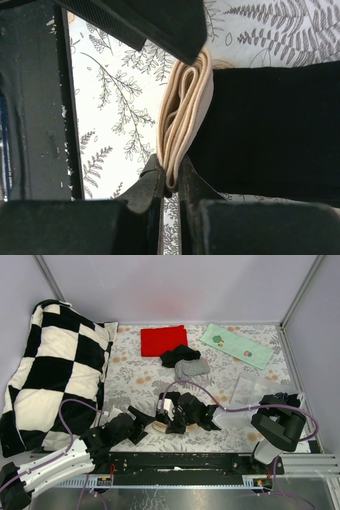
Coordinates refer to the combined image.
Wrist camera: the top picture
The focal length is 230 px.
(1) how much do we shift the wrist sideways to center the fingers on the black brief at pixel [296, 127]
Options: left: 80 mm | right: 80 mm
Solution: right: 80 mm
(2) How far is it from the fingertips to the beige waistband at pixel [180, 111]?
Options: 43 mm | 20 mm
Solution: 43 mm
